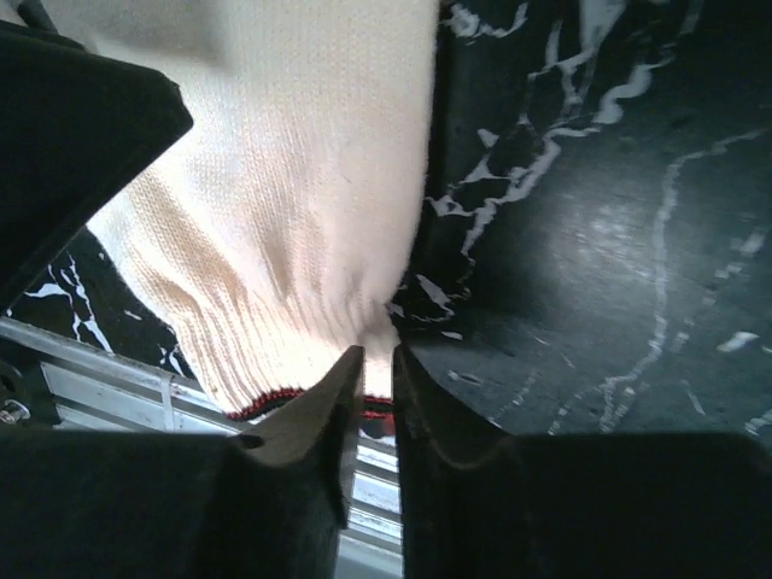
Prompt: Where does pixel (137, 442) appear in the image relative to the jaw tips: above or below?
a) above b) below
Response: b)

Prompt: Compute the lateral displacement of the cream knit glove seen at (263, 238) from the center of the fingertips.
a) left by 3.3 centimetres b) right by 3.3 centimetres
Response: a)

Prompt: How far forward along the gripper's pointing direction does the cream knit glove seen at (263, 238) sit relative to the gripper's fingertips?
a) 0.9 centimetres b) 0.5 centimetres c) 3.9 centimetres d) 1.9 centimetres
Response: d)

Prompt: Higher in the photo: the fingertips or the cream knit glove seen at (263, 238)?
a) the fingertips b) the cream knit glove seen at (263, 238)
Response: b)

